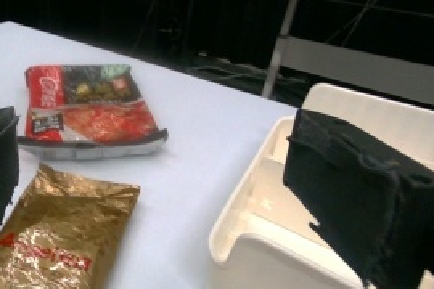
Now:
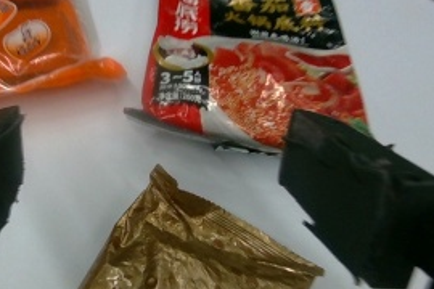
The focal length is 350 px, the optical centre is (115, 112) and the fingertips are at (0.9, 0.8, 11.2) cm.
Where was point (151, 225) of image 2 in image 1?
[41, 195]
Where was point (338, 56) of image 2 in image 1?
[139, 103]
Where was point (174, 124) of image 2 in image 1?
[46, 141]
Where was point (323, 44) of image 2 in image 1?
[131, 99]
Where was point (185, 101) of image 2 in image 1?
[50, 129]
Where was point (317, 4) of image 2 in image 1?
[125, 83]
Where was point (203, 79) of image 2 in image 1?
[59, 118]
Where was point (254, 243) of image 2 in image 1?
[102, 188]
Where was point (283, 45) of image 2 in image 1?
[108, 104]
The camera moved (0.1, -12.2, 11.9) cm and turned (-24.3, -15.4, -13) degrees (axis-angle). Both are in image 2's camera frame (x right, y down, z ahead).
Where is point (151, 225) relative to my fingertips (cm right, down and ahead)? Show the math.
Match in image 1: (41, 195)
Lens distortion: small
Corrected for the turn = (41, 195) rotated by (24.3, 15.4, 13) degrees = (137, 37)
Shift in y = 37 − 225 = -188 px
Pixels from centre = 37 − 112 = -75 px
Depth = (focal length × move down − pixels from centre × move ahead) / shift = (350 × (-12.2) − (-75) × 11.9) / (-188) = (-4270 − (-892.5)) / (-188) = -3377.5 / (-188) = 18.0 cm
Right of the camera = (x − centre x) × depth / focal length = (151 − 115) × 18.0 / 350 = 1.9 cm
Down from the camera = (y − centre y) × depth / focal length = (225 − 112) × 18.0 / 350 = 5.8 cm
From the fingertips = (right, down, depth) − fingertips = (1.9, 5.8, 18.0) − (0.9, 0.8, 11.2) = (1.0, 5.0, 6.8) cm
Is that point where the fingertips would close? no
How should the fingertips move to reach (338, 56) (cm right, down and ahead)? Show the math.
Match in image 1: (139, 103)
Lens distortion: small
Corrected for the turn = (139, 103) rotated by (24.3, 15.4, 13) degrees = (267, -43)
Shift in y = -43 − 56 = -99 px
Pixels from centre = -43 − 112 = -155 px
Depth = (focal length × move down − pixels from centre × move ahead) / shift = (350 × (-12.2) − (-155) × 11.9) / (-99) = (-4270 − (-1844.5)) / (-99) = -2425.5 / (-99) = 24.5 cm
Right of the camera = (x − centre x) × depth / focal length = (338 − 115) × 24.5 / 350 = 15.6 cm
Down from the camera = (y − centre y) × depth / focal length = (56 − 112) × 24.5 / 350 = -3.9 cm
From the fingertips = (right, down, depth) − fingertips = (15.6, -3.9, 24.5) − (0.9, 0.8, 11.2) = (14.7, -4.7, 13.3) cm
Is that point where the fingertips would close? no
